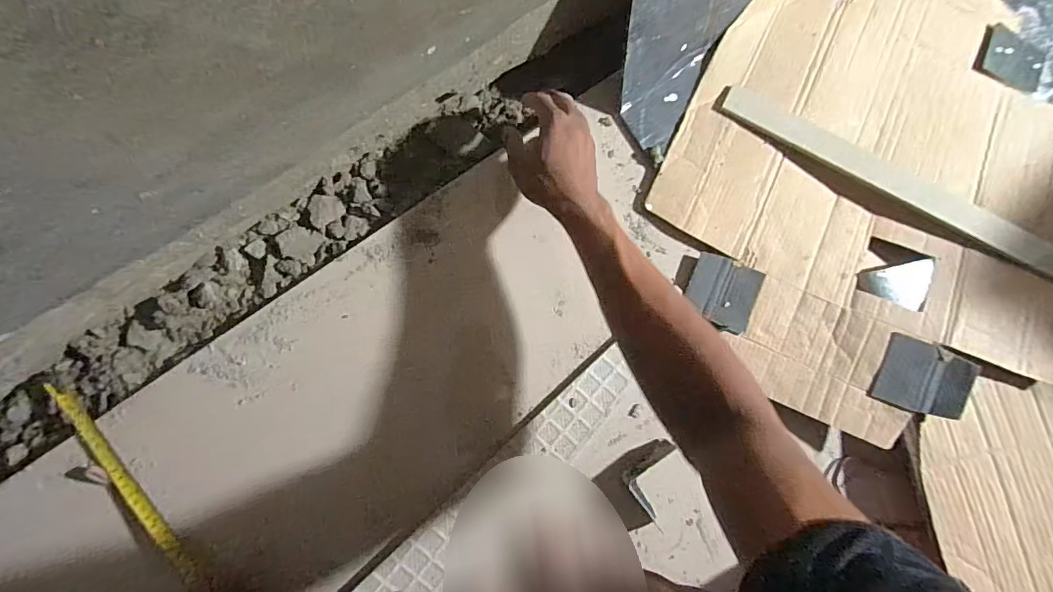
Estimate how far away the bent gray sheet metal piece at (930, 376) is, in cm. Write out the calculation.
Edges: (881, 362), (968, 398)
Real size ≈ 11.3 cm
Size in the image = √((968 - 881)² + (398 - 362)²) = 94 px
Focal length ≈ 470 px
Depth = focal length × real size / size in the image = 470 × 11.3 / 94 = 56.5 cm
